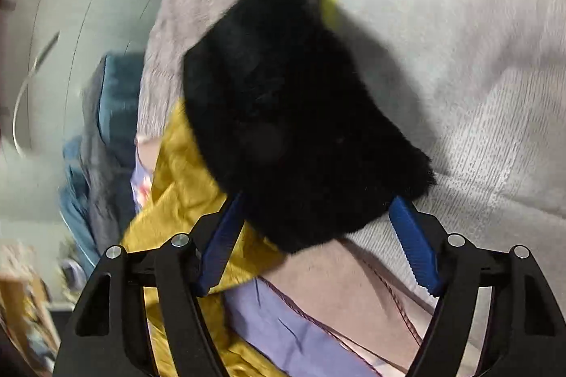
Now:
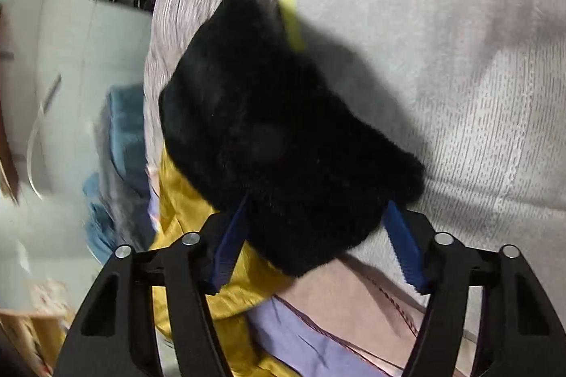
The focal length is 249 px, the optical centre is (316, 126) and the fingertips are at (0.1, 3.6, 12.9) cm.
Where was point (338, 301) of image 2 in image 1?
[328, 283]
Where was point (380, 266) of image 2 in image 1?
[376, 250]
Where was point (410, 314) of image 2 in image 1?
[401, 299]
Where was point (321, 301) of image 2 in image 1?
[309, 283]
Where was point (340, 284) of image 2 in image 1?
[333, 266]
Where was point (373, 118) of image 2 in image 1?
[390, 111]
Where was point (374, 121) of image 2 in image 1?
[390, 114]
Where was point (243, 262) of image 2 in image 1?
[241, 237]
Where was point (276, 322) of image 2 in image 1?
[256, 305]
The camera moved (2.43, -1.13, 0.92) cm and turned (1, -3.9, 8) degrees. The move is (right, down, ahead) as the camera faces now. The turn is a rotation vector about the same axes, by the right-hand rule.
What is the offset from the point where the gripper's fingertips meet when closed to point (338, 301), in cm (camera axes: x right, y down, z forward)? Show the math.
In image 1: (328, 283)
Lens distortion: noticeable, but triangulation still works here
Without the rotation = (328, 283) rotated by (-1, 3.9, -8) degrees = (368, 286)
Disparity in x = 368 - 338 = 30 px
Pixels from centre = 368 - 316 = 52 px
Depth = (focal length · move right - pixels from centre · move ahead) / disparity = (249 · 2.43 - 52 · 0.92) / 30 = (605.07 - 47.84) / 30 = 557.23 / 30 = 18.6 cm
Right of the camera ≈ 2.1 cm
Down from the camera ≈ 16.1 cm
From the fingertips = (right, down, depth) - fingertips = (2.1, 16.1, 18.6) - (0.1, 3.6, 12.9) = (2.0, 12.5, 5.7) cm
Between the fingers? no
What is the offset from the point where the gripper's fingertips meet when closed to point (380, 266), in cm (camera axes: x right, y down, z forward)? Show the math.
In image 1: (376, 250)
Lens distortion: noticeable, but triangulation still works here
Without the rotation = (376, 250) rotated by (-1, 3.9, -8) degrees = (412, 247)
Disparity in x = 412 - 380 = 32 px
Pixels from centre = 412 - 316 = 96 px
Depth = (focal length · move right - pixels from centre · move ahead) / disparity = (249 · 2.43 - 96 · 0.92) / 32 = (605.07 - 88.32) / 32 = 516.75 / 32 = 16.1 cm
Right of the camera ≈ 4.8 cm
Down from the camera ≈ 10.5 cm
From the fingertips = (right, down, depth) - fingertips = (4.8, 10.5, 16.1) - (0.1, 3.6, 12.9) = (4.7, 6.9, 3.2) cm
Between the fingers? no
